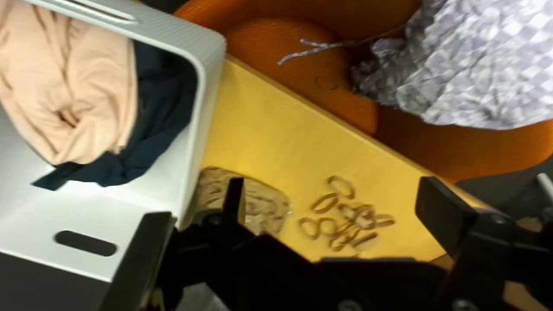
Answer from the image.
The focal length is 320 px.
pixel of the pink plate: not in view
navy cloth position in the image: (162, 99)
distance from point (227, 178) to point (459, 87): 36.9 centimeters
peach cloth pixel: (73, 86)
